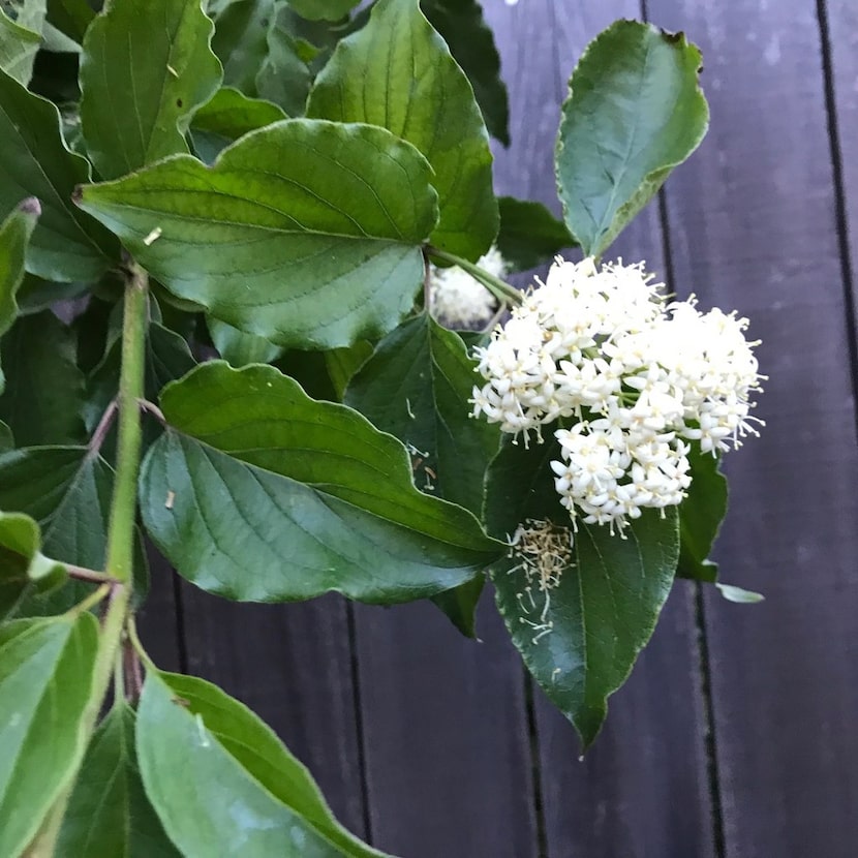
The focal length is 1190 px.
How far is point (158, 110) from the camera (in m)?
0.277
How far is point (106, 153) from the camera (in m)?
0.283
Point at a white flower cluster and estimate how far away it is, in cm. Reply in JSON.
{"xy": [618, 386], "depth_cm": 26.3}
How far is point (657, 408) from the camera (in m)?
0.261
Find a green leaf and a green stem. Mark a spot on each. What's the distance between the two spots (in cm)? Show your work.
Green leaf: at (285, 231), depth ≈ 27.1 cm
Green stem: at (128, 427), depth ≈ 27.9 cm
Difference across the image ≈ 5.9 cm
Depth difference = 27.9 - 27.1 = 0.8 cm
Straight-line distance = √(difference across the image² + depth difference²) = √(5.9² + 0.8²) = 6.0 cm
